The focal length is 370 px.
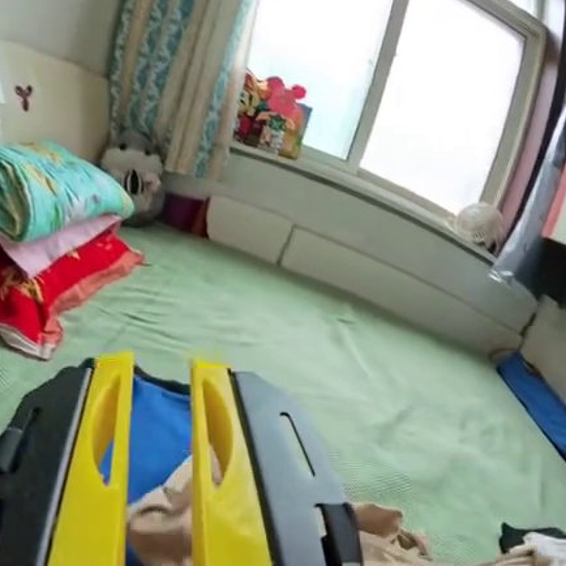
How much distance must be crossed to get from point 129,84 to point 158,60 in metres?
0.17

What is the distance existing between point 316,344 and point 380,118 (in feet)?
4.16

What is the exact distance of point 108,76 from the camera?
1.36 metres

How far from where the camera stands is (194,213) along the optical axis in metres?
1.59

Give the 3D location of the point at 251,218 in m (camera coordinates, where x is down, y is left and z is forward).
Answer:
(-0.282, 0.130, 1.617)

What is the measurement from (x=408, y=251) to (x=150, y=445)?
1.54 meters

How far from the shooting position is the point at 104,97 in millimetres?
1341

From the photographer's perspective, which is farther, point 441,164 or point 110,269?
point 441,164

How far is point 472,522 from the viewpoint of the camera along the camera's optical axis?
56.5 centimetres

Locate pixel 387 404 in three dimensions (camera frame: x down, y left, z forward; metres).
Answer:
(0.278, -0.267, 0.862)

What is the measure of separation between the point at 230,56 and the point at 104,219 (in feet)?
3.08

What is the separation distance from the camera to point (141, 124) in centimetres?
142.0

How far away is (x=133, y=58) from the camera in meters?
1.37

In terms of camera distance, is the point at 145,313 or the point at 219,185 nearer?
the point at 145,313

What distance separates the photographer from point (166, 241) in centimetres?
136.9

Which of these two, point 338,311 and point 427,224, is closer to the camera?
point 338,311

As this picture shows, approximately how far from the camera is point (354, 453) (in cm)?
61.9

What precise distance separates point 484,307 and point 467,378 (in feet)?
1.89

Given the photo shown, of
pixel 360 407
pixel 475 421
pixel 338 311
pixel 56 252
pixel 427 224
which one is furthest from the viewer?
pixel 427 224

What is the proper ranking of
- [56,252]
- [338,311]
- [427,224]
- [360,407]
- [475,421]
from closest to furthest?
[56,252]
[360,407]
[475,421]
[338,311]
[427,224]

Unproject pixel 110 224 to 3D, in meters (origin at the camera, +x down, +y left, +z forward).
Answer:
(-0.172, 0.446, 0.909)

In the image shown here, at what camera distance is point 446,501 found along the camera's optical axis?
0.59 m

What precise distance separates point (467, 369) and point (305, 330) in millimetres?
800
